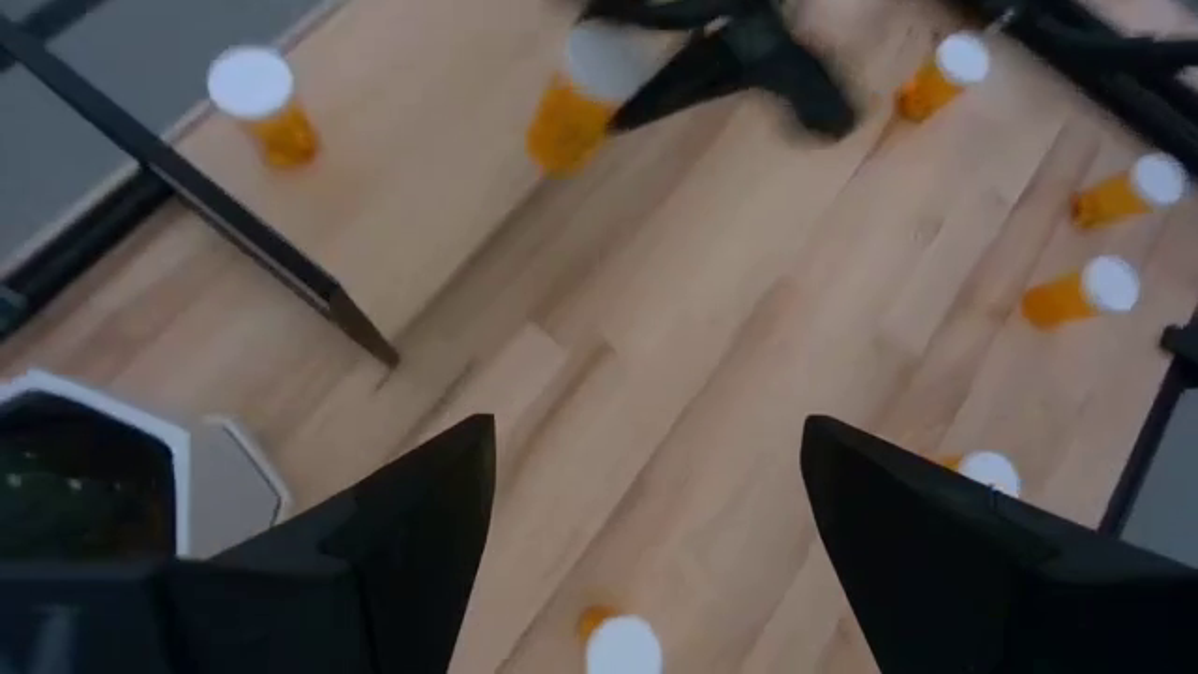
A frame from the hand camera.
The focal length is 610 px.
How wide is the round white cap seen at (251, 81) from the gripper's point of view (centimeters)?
4.5 centimetres
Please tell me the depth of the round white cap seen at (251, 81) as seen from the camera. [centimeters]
34.4 centimetres
